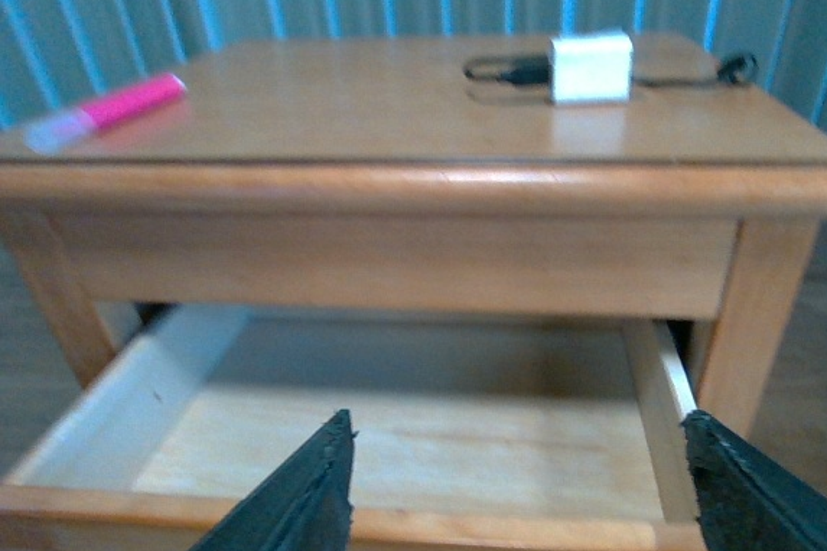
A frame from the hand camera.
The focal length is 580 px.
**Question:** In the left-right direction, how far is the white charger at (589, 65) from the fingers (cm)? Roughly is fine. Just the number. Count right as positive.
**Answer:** +7

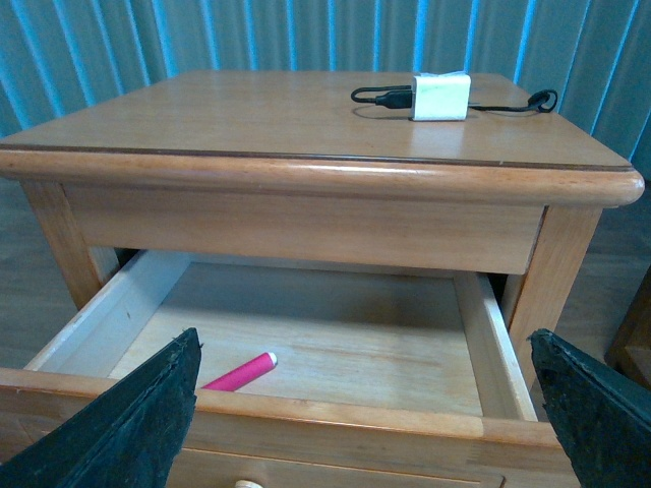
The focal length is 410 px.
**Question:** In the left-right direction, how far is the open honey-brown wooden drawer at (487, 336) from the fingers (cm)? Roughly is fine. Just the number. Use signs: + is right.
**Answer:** +13

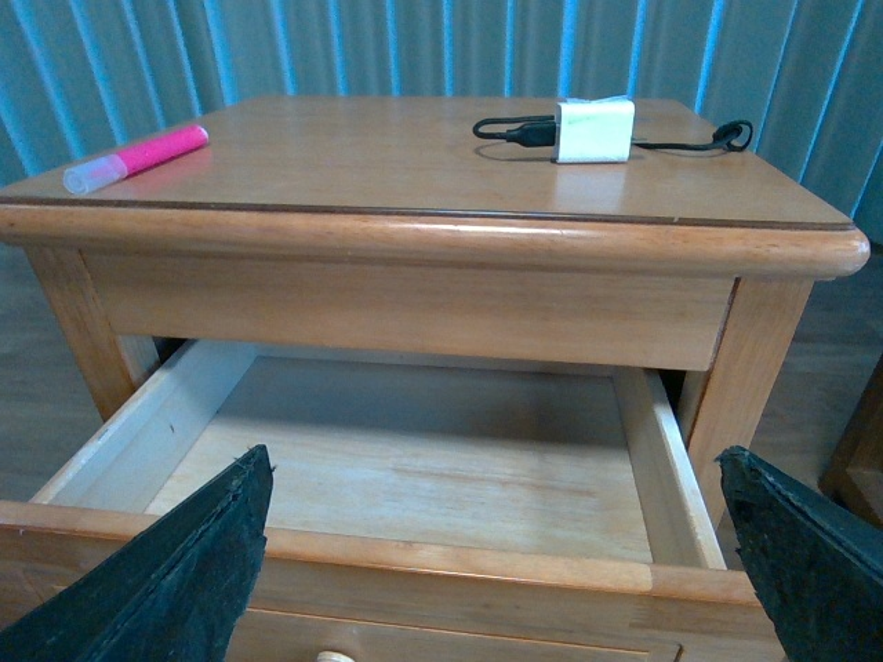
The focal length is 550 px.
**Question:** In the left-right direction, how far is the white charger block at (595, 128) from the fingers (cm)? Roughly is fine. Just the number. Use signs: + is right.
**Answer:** +9

